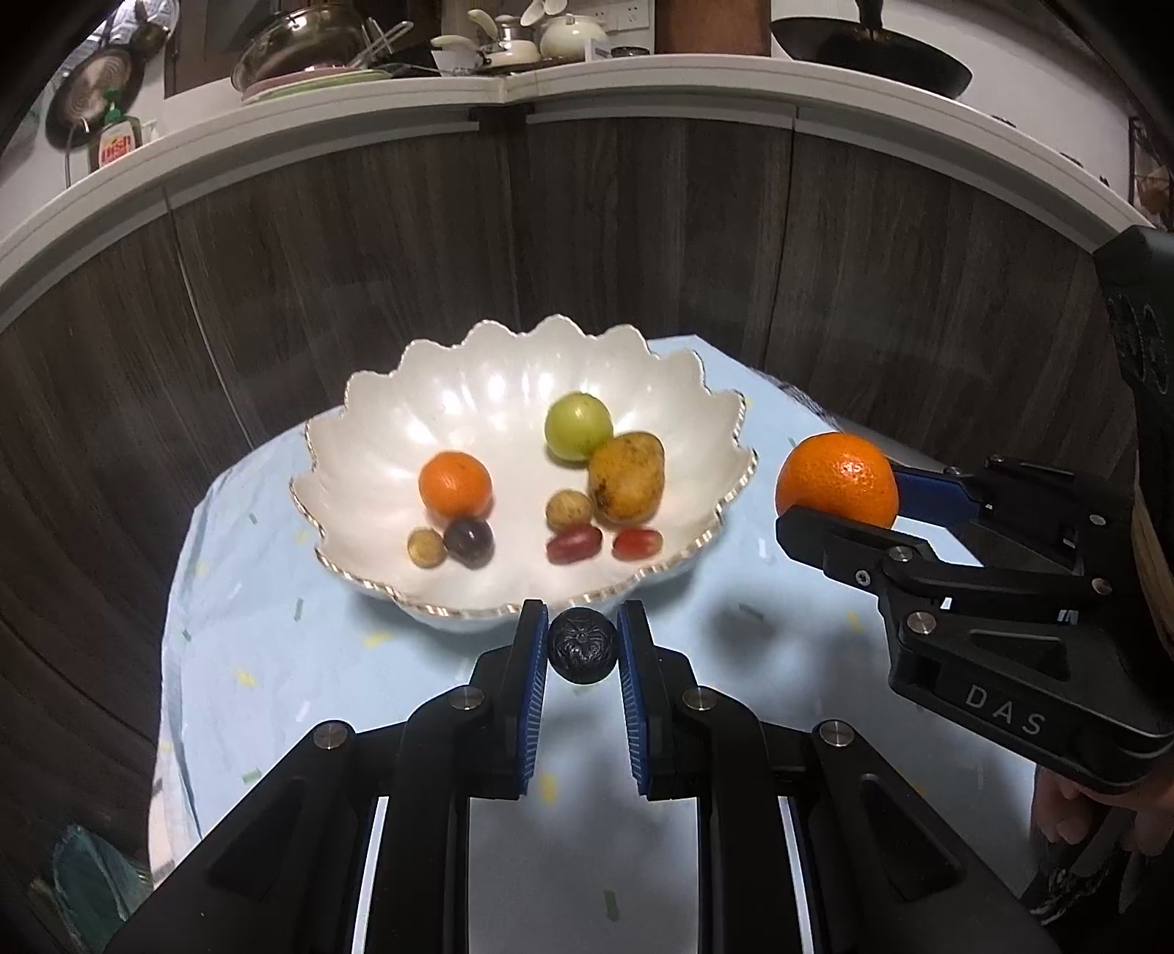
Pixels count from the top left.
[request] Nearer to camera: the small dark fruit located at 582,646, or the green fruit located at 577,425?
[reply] small dark fruit
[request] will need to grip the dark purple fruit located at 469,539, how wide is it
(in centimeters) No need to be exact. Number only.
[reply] 3
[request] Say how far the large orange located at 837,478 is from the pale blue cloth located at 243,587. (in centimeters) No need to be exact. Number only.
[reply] 34
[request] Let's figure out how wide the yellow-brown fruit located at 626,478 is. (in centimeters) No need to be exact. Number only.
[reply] 5
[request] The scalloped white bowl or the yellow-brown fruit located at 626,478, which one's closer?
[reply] yellow-brown fruit
